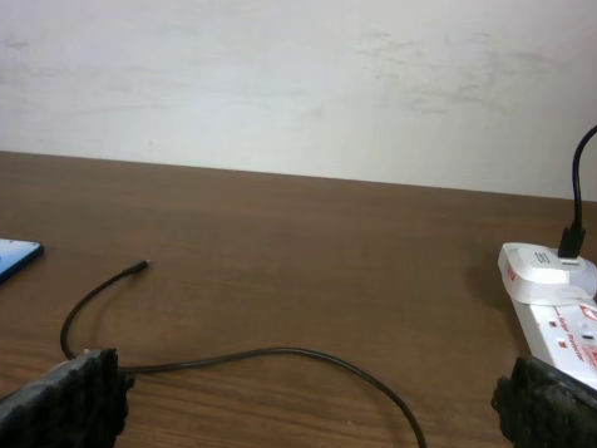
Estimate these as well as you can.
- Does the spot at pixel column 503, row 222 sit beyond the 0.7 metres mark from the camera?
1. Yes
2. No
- 2
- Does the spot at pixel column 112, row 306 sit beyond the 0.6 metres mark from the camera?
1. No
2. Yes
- 1
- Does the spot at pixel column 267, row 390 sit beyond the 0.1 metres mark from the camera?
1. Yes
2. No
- 1
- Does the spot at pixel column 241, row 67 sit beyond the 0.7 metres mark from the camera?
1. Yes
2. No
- 2
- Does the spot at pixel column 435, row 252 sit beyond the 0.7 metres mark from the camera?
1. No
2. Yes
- 1
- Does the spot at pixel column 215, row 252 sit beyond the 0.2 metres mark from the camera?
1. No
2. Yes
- 2
